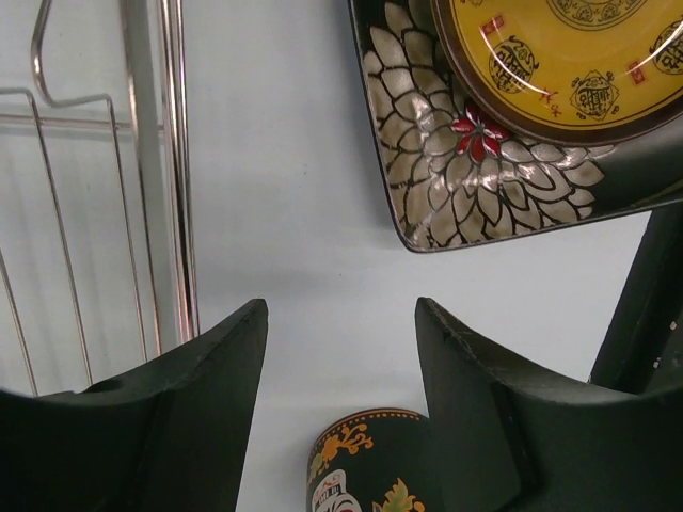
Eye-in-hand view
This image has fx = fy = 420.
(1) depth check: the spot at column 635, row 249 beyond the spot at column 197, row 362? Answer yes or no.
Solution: yes
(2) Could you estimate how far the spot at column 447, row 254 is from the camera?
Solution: 23.0 centimeters
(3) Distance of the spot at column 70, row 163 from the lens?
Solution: 19.9 centimeters
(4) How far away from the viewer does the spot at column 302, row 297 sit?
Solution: 23.5 centimeters
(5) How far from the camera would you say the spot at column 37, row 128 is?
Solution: 18.9 centimeters
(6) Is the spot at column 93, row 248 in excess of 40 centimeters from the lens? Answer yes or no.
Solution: no
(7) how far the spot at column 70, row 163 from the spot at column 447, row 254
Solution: 19.8 centimeters
